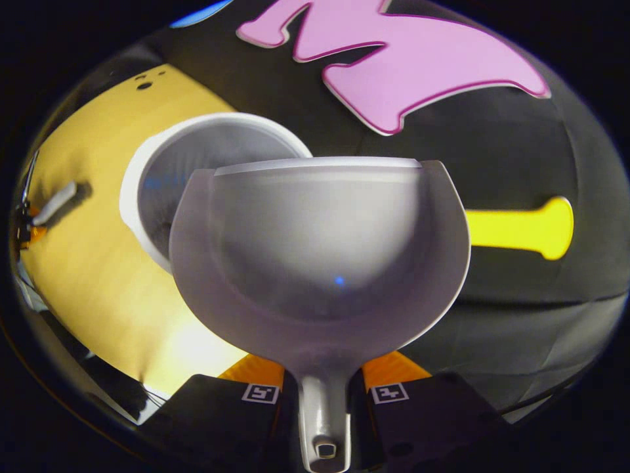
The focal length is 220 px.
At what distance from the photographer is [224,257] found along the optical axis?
0.484ft

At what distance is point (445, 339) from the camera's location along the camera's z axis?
48.2 centimetres

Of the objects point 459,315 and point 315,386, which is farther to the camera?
point 459,315

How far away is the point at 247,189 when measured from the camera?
15.9cm

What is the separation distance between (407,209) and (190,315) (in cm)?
43.1

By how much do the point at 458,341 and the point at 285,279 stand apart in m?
0.640

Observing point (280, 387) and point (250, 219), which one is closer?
point (280, 387)

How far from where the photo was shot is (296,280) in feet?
0.479

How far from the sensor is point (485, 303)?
1.390ft

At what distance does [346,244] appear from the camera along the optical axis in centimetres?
15.0

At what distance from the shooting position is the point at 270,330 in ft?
0.380

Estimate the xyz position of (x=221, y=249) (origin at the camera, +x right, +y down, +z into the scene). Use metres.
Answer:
(-0.072, 0.011, 0.149)

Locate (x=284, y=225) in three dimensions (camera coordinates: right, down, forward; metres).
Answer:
(-0.023, -0.009, 0.155)

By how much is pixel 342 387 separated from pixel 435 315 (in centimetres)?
6.7

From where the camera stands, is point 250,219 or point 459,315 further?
point 459,315

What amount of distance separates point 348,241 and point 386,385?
110mm

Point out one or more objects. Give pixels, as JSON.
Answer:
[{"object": "broom handle", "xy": [55, 202]}]

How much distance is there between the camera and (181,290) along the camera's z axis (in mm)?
99
